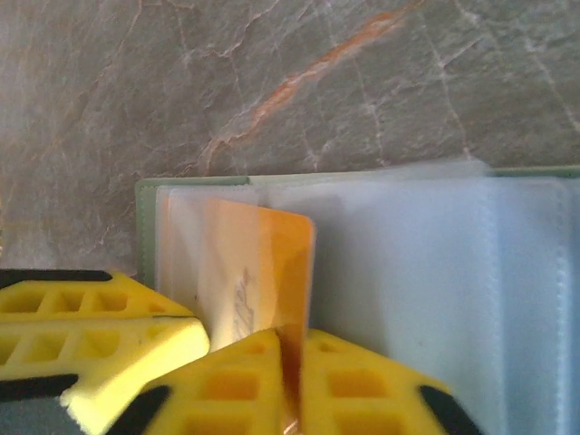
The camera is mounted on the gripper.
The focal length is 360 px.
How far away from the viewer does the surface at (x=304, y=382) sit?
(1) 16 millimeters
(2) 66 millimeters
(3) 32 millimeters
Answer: 2
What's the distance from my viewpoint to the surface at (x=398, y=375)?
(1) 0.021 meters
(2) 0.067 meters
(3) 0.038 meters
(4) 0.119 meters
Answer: 2
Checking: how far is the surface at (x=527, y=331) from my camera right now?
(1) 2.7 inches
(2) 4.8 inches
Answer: 1
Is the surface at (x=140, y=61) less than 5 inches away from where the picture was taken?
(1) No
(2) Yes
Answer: 1
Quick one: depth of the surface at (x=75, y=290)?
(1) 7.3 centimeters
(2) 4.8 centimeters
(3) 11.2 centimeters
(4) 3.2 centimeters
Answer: 3
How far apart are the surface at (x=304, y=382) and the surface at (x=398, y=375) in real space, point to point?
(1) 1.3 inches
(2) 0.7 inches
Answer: 2
